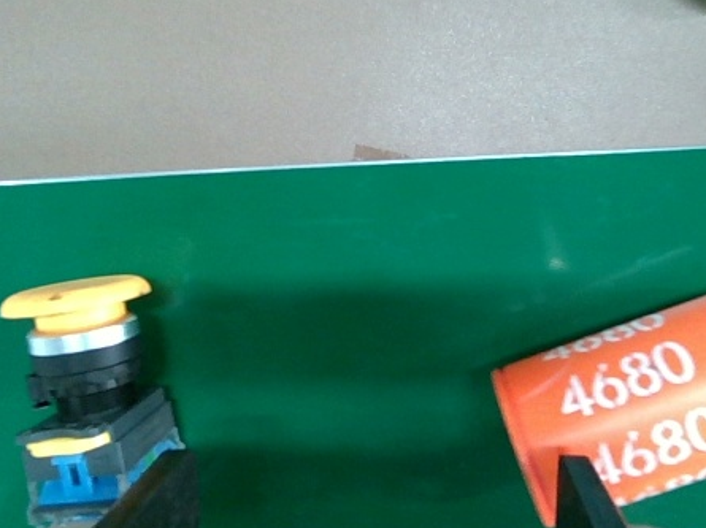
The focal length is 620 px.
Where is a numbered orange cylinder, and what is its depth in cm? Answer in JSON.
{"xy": [665, 398], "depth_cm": 16.2}
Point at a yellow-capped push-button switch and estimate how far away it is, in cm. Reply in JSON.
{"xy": [78, 397], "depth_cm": 17.3}
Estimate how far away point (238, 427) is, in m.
0.20
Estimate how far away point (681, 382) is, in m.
0.16
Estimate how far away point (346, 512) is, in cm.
19.9
